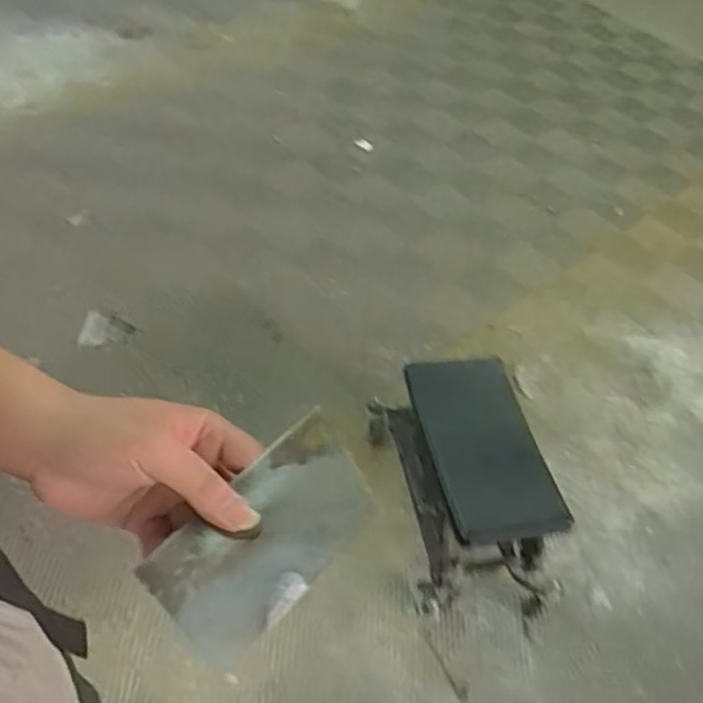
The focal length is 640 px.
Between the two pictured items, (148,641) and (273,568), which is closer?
(273,568)

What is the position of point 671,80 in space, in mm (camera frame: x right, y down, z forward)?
(531, -449, 1060)

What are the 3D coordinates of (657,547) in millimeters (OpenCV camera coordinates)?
(625, 400, 1305)

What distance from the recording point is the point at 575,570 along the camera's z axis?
1.30 metres

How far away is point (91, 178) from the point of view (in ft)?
4.78

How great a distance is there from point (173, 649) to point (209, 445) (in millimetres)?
955

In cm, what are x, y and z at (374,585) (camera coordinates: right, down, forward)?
(4.5, 45.6, 124.2)

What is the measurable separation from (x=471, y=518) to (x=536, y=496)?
121 millimetres

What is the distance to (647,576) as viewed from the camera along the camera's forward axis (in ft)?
4.21

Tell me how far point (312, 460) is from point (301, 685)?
0.97 meters

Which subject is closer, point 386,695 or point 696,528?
point 386,695

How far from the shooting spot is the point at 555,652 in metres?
1.25

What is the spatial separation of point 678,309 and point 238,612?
1363mm

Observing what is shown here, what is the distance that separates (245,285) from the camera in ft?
4.65

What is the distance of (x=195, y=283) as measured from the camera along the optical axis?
4.738 ft

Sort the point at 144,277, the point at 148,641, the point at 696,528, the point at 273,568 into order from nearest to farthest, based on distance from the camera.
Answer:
the point at 273,568 < the point at 148,641 < the point at 696,528 < the point at 144,277

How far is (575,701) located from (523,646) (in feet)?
0.41

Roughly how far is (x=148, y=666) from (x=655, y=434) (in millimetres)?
1124

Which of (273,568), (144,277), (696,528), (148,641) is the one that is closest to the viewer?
(273,568)

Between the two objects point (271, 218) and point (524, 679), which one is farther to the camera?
point (271, 218)

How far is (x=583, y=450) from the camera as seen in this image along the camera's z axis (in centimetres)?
139.0

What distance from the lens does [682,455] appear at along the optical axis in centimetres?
137.6

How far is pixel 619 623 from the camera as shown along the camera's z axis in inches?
48.91
